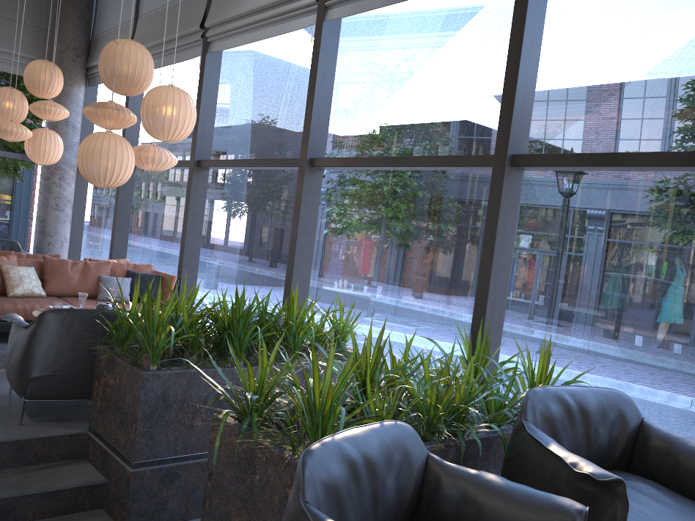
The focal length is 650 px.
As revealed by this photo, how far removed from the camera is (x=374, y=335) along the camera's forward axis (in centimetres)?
508

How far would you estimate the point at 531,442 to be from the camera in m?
2.81

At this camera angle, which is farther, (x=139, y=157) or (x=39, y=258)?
(x=39, y=258)

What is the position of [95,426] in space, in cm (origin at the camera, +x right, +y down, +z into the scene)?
(-155, 102, 397)

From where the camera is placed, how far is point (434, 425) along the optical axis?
9.69 feet

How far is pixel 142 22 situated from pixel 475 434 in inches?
297

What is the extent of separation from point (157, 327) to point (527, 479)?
210 centimetres

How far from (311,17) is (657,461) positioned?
4.43 m

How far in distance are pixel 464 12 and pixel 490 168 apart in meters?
1.22

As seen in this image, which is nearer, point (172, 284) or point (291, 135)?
point (291, 135)

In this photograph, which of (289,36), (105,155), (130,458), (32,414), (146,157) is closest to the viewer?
(130,458)

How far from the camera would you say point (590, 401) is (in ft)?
10.2

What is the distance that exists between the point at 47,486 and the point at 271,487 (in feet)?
5.83

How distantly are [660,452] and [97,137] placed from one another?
4.64 metres

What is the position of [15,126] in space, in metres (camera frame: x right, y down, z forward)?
(-4.02, -1.63, 7.88)

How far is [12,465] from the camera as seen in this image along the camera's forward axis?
12.4ft

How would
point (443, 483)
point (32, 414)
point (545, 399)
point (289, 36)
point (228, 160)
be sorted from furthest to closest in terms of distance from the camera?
point (228, 160)
point (289, 36)
point (32, 414)
point (545, 399)
point (443, 483)

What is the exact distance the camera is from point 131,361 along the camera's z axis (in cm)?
373

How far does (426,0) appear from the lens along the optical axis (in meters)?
4.91

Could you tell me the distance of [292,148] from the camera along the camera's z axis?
20.0 ft

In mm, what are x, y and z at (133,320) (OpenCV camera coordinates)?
(-1330, 374, 4032)

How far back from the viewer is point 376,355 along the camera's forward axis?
3338 millimetres

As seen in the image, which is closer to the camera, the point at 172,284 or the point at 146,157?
the point at 146,157
